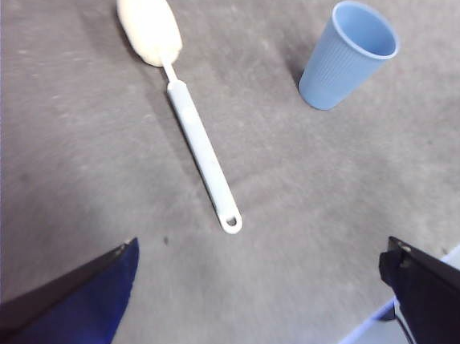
> Sweeping a ruler's edge bottom-to-top across the picture, which object does it meet first, the cup near 364,31 or the handle near 213,176?
The handle.
> If a flashlight at the cup near 364,31 were aimed straight at the handle near 213,176, which way across the photo would its beam point, left or right?
Left.
> If this photo were mirrored left-to-right, would the cup near 364,31 then appear to the right of the handle near 213,176?
No.
> If the robot must leave behind whichever item appears nearer the top of the photo, which of the cup near 364,31 or the handle near 213,176 does it take?
The handle.
